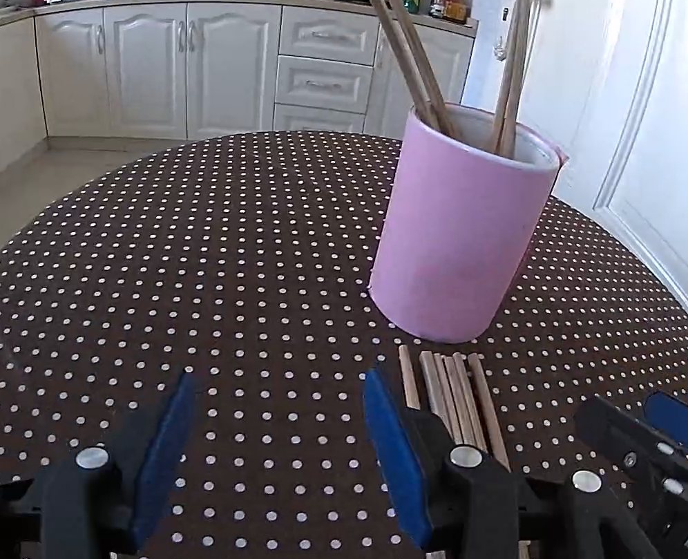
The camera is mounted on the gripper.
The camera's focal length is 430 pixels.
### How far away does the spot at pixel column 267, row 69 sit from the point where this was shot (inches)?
The camera is 62.8in from the spot at pixel column 267, row 69.

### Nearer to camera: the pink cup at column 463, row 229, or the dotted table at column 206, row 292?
The pink cup, by the look of it.

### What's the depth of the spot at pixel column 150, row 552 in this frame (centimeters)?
Roughly 12.6cm.

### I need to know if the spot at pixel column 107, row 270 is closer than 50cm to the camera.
yep

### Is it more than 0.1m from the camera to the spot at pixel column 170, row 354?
yep

